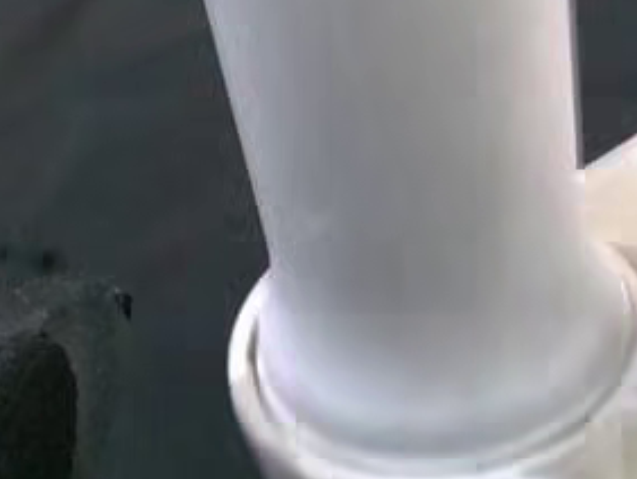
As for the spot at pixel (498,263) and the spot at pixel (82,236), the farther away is the spot at pixel (82,236).
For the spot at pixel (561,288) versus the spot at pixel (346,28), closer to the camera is the spot at pixel (346,28).
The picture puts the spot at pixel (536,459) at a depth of 12.1 centimeters.
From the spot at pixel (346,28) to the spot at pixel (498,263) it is 3.7 centimeters.
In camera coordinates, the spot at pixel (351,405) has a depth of 12.6 centimeters.
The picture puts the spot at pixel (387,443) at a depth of 12.5 centimeters.
